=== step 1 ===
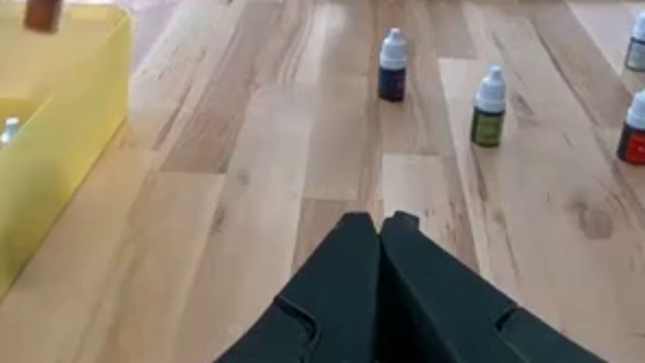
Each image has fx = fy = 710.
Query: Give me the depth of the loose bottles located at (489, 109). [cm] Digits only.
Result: 42.1
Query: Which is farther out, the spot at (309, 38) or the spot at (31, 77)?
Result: spot at (309, 38)
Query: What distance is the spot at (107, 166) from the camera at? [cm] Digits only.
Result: 40.7
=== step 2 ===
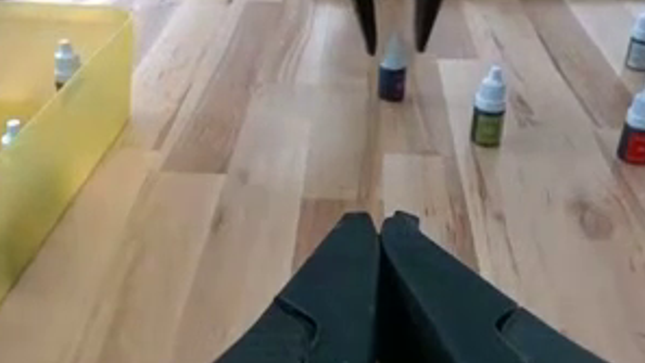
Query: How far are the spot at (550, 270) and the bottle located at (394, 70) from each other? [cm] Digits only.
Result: 19.1
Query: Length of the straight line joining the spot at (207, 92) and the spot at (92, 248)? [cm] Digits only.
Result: 17.8
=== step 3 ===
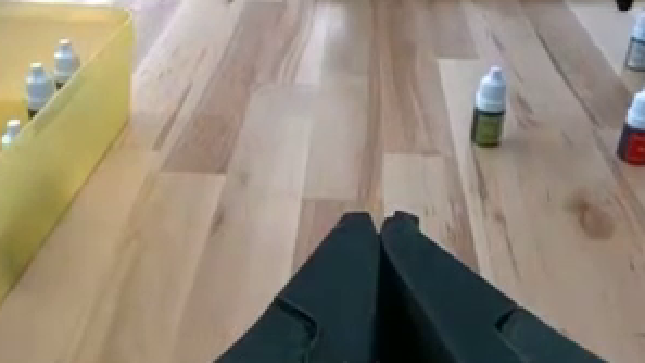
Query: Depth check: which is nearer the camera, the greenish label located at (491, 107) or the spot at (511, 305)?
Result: spot at (511, 305)
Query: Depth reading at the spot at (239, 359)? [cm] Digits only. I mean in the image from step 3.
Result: 6.4
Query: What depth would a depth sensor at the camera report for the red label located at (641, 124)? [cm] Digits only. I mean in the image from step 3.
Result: 40.4
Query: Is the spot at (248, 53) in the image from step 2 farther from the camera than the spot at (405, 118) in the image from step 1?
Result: yes
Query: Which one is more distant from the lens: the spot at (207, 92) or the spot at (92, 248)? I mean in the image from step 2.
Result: spot at (207, 92)
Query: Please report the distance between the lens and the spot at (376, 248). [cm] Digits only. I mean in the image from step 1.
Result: 9.2
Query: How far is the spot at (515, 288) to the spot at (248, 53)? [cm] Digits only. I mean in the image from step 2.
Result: 30.8
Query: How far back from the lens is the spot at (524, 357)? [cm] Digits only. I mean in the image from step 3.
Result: 6.5
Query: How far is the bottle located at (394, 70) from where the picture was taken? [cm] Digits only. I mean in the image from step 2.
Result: 47.2
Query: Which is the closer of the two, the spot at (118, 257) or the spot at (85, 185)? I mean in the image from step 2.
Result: spot at (118, 257)
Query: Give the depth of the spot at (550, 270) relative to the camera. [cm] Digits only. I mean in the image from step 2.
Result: 33.2
